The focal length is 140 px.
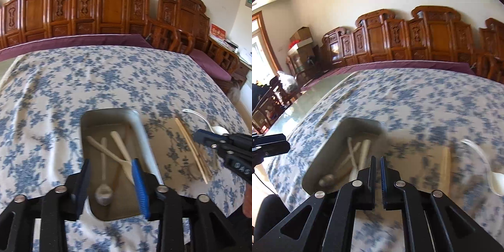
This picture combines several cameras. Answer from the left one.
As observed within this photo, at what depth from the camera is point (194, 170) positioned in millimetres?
296

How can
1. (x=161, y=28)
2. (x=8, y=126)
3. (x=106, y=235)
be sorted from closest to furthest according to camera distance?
(x=106, y=235) → (x=8, y=126) → (x=161, y=28)

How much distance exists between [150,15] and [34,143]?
4.799 feet

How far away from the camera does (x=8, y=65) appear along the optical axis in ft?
1.435

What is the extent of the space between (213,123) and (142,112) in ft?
0.828

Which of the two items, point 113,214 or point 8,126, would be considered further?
point 8,126

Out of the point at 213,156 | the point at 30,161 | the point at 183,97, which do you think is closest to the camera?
the point at 30,161

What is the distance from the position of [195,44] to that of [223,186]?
1.611 meters

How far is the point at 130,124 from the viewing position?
0.331 metres

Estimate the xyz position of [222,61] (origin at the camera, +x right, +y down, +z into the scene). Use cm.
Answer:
(106.3, -68.7, 113.9)

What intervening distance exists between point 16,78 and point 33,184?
41.2cm

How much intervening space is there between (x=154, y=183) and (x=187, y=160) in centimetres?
25.5

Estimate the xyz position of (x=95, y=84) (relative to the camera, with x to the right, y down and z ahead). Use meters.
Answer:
(-0.092, -0.128, 0.413)

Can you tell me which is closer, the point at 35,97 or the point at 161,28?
the point at 35,97

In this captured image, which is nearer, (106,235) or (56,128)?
(106,235)

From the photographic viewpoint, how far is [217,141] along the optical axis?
0.167 meters

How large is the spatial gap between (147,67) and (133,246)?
58.3cm

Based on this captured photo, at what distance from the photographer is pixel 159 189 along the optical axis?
0.083 metres

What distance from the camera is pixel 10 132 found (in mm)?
263

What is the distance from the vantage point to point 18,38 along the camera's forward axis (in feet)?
2.721

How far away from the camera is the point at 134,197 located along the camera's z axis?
24.1 cm

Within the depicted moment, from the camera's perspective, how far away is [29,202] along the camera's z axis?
6.4cm

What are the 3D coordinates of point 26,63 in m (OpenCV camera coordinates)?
(-0.421, -0.276, 0.453)
